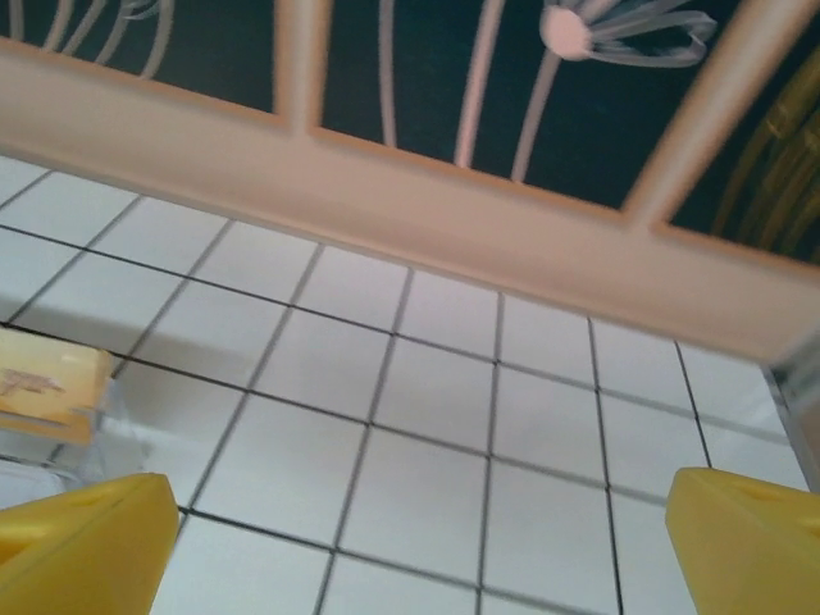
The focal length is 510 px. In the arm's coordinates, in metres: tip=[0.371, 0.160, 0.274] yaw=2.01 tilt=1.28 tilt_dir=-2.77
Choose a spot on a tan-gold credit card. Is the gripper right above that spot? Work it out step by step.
Tan-gold credit card: at (53, 381)
Spot straight below the gripper: below the picture
Error right in the picture ≈ -0.162 m
Error up in the picture ≈ 0.121 m
Picture right, in the arm's axes = (cos(yaw), sin(yaw)) = (cos(2.01), sin(2.01)) = (-0.425, 0.905)
Picture up, in the arm's axes = (-sin(yaw), cos(yaw)) = (-0.905, -0.425)
Move = error right × picture right + error up × picture up = -0.162 × (-0.425, 0.905) + 0.121 × (-0.905, -0.425) = (-0.041, -0.198) m
Target = tip + move = (0.371, 0.160) + (-0.041, -0.198) = (0.330, -0.038) m
Length of the move = √((-0.041)² + (-0.198)²) = 0.202 m
Lined up (within 0.02 m)? 0.202 ≥ 0.02, so no
